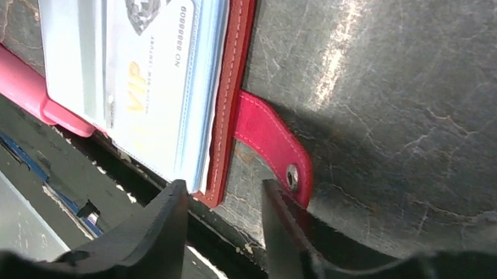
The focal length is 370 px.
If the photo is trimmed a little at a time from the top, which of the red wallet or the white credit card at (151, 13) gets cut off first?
the white credit card
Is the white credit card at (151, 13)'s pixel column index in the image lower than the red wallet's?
yes
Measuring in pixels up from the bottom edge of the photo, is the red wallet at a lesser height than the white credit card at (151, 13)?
yes
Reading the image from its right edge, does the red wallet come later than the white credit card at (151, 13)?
no
